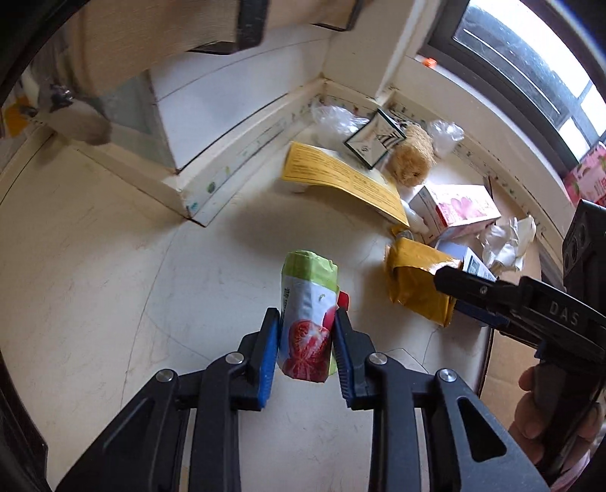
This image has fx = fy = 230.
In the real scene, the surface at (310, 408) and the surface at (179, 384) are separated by 4.9 in, point to point.
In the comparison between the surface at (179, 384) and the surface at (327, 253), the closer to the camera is the surface at (179, 384).
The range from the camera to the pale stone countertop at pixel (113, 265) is 6.6 in.
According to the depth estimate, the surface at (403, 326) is 7.5 in from the camera.
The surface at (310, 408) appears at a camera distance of 6.0 in.
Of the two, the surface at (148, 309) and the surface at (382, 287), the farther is the surface at (382, 287).
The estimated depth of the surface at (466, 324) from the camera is 7.8 in.
